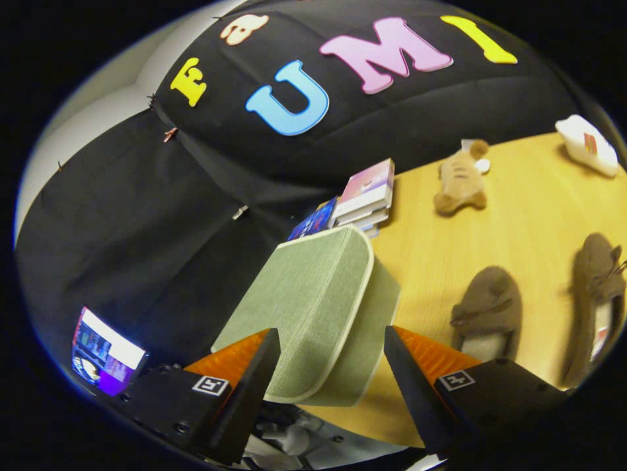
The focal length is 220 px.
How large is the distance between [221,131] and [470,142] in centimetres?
104.7

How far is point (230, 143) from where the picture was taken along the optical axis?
0.94 m

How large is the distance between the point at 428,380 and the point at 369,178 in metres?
0.61

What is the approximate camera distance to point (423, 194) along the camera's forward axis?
53.4cm

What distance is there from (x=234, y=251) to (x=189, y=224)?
11.38 inches

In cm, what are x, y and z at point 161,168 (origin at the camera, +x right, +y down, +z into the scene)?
(-85.0, -43.1, 92.8)

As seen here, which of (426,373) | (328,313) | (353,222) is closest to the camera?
(426,373)

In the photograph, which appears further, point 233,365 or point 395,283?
point 395,283

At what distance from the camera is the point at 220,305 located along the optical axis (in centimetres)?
95.1

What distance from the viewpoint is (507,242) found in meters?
0.26

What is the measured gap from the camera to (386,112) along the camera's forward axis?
59.5 centimetres

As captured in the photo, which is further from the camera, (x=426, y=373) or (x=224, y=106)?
(x=224, y=106)

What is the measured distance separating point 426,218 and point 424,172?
10.49 inches

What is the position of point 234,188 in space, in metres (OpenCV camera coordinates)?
(-0.448, -0.308, 1.150)

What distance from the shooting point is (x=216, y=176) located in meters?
1.11

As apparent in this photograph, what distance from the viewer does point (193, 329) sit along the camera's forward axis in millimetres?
826

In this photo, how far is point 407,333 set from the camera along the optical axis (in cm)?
11.9

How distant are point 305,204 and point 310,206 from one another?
0.03m

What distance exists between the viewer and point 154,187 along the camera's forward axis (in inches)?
34.98

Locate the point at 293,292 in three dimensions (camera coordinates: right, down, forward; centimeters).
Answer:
(-2.6, 8.1, 26.5)

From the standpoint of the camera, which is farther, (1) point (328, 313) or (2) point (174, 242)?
(2) point (174, 242)

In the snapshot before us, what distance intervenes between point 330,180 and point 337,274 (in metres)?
0.77

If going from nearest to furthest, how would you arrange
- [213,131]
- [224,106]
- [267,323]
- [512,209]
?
[267,323], [512,209], [224,106], [213,131]
